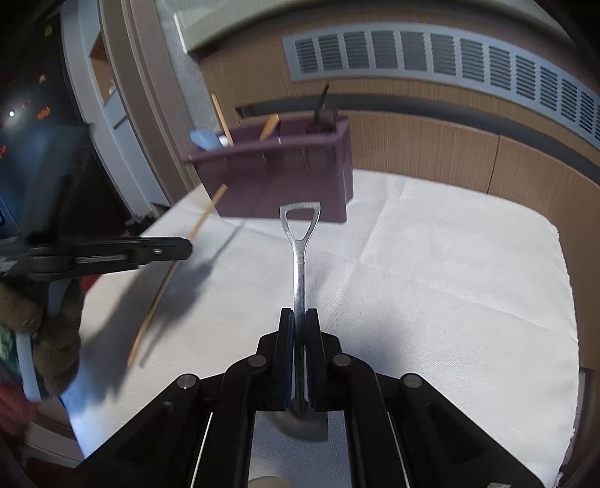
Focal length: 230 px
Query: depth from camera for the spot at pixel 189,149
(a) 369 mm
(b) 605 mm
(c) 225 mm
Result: a
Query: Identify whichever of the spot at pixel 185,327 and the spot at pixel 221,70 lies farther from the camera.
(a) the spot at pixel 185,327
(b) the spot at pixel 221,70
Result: b
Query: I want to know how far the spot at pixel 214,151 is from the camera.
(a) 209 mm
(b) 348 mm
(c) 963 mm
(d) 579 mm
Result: a
